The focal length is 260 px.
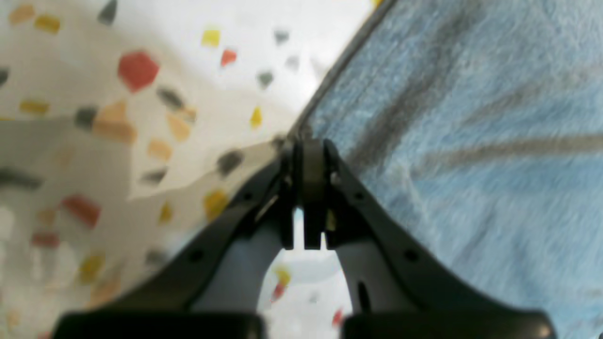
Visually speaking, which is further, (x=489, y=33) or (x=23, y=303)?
(x=489, y=33)

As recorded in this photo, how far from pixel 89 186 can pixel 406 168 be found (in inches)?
5.33

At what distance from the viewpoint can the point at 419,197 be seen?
132 millimetres

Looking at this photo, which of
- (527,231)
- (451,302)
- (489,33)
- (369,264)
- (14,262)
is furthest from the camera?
(527,231)

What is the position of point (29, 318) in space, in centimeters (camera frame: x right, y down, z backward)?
(-10.5, 5.6, -9.4)

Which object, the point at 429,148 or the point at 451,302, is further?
the point at 429,148

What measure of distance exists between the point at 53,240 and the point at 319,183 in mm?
104

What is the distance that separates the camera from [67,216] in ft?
0.317

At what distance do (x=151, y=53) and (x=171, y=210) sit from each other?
6.1 cm

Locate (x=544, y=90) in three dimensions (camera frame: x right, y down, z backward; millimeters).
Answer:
(131, -45, -138)

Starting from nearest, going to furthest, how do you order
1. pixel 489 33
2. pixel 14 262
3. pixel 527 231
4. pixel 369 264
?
pixel 369 264 < pixel 14 262 < pixel 489 33 < pixel 527 231

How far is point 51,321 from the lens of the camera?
0.324 feet

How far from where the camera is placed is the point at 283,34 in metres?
0.102

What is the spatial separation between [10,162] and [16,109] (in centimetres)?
1.9

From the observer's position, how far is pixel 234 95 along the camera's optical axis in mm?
103

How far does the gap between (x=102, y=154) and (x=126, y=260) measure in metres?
0.045

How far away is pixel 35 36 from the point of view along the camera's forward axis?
8.2 cm

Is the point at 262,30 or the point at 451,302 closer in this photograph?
the point at 451,302

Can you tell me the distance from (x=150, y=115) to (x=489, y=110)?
0.522ft

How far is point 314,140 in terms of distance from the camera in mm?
113

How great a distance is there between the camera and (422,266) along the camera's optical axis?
0.061 meters

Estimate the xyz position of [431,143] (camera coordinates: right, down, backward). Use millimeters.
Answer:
(63, -14, -128)

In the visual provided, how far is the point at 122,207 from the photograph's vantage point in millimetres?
101
